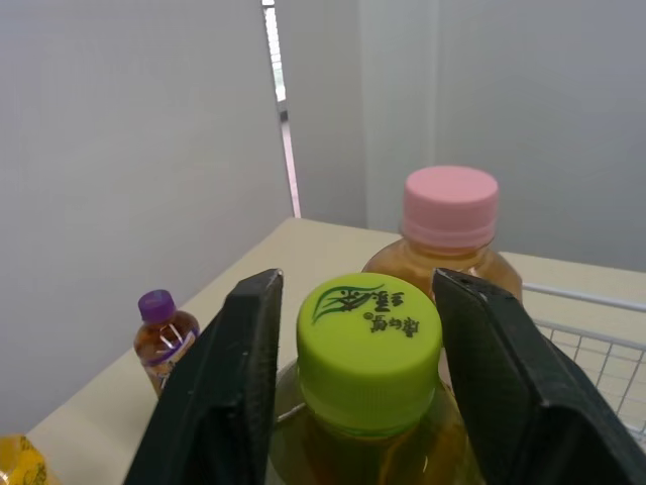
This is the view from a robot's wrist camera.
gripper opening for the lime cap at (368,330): 0.03 meters
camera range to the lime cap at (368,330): 0.08 meters
